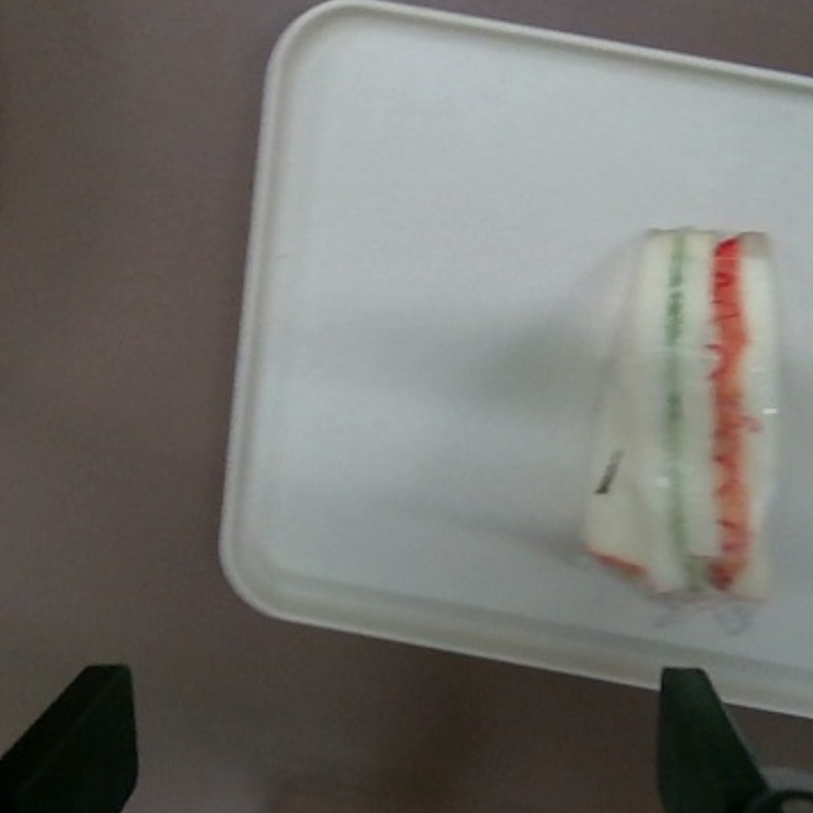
How far off are the gripper fingertips from the tray seen at (419, 290) (centimetres)? Answer in JSON.
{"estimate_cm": 22.9}
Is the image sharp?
No, the image is somewhat blurry and dim.
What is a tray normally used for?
A tray is normally used for holding, carrying or serving items such as food.
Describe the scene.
A white tray with rounded corners sits on a brownish surface, running off the right side of the view. On it is what looks like a wrapped sandwich with green and red layers between white ones. Two dark gripper fingers show at the bottom of the photo.
